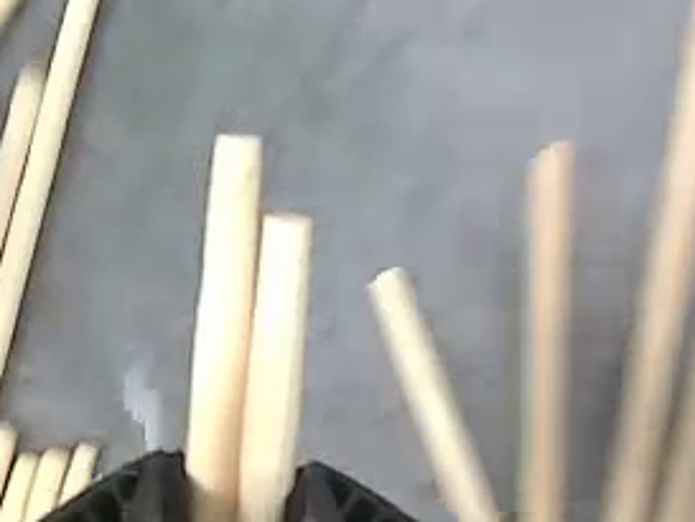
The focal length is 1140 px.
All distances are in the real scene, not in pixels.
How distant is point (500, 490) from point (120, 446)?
0.077 metres

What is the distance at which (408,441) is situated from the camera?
0.753 ft

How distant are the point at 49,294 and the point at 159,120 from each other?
0.040m

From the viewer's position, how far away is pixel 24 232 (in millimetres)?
221

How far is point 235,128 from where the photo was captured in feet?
0.742

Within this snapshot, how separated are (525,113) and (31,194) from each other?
9.8 cm

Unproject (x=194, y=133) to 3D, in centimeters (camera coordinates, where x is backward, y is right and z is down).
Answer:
(-22.6, -3.0, -2.5)

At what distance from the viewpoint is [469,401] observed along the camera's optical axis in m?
0.230

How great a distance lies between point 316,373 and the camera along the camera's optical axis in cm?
22.9

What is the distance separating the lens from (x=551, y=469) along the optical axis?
230mm

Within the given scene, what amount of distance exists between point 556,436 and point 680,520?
1.21 inches

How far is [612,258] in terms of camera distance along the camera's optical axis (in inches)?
9.07

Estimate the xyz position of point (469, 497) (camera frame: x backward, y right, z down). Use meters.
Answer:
(-0.229, 0.024, 0.047)

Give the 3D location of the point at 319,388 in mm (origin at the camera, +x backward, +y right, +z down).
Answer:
(-229, -6, 26)

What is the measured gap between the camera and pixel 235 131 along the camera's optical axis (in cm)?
22.6

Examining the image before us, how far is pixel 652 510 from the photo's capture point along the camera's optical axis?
0.232 m

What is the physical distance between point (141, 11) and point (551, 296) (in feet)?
0.321

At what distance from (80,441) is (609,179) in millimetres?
118
